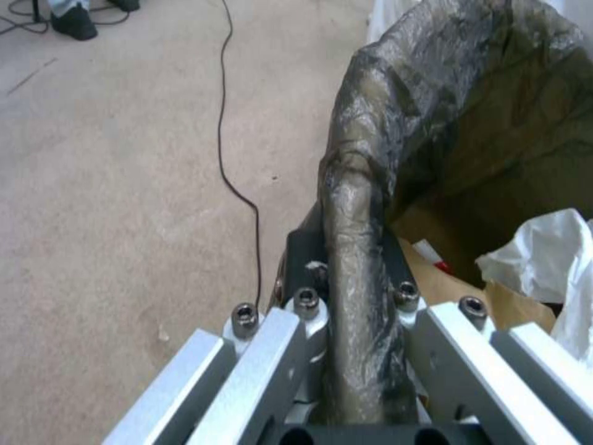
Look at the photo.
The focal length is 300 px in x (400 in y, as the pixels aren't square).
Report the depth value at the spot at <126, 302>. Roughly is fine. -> 58 cm
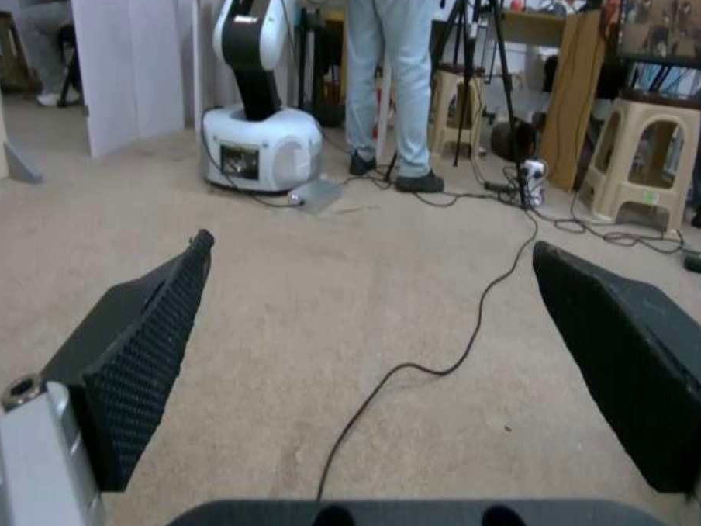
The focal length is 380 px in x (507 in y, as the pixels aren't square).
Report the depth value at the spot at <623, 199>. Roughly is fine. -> 167 cm
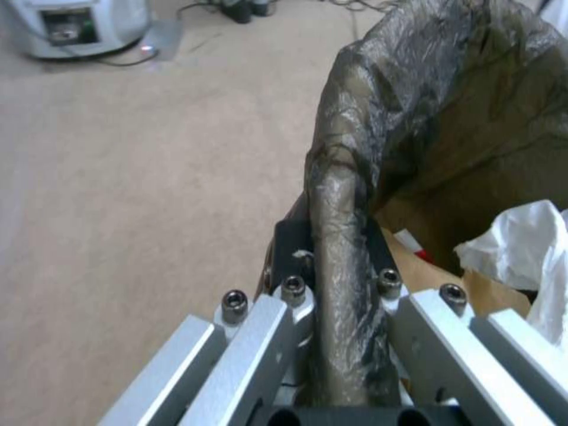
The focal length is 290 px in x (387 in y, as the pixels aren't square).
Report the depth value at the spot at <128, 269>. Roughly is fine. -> 61 cm
